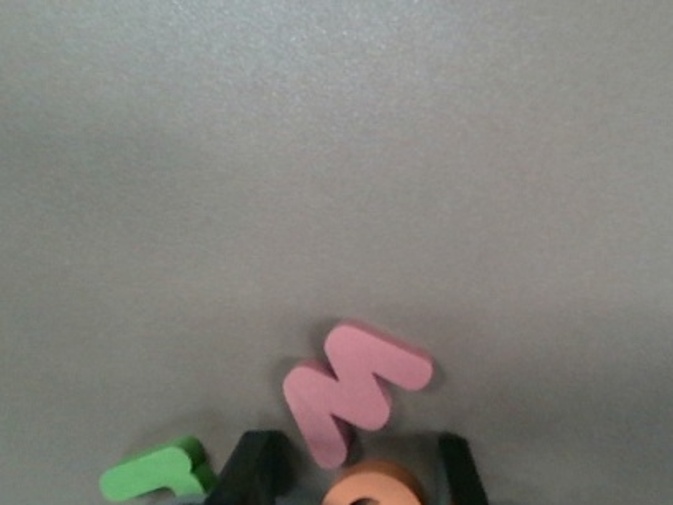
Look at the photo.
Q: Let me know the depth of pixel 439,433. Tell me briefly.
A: Roughly 15.4 cm.
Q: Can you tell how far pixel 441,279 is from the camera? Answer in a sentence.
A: I'd estimate 15.1 cm.
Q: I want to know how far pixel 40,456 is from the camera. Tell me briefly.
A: Close to 17.2 cm.
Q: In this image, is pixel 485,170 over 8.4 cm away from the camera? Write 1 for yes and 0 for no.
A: 1
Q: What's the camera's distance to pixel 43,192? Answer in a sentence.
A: The depth is 16.5 cm.
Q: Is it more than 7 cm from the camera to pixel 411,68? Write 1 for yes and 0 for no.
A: 1
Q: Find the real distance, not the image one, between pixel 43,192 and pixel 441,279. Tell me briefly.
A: Just about 10.1 cm.
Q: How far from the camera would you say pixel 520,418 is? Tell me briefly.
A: Somewhere near 15.1 cm.
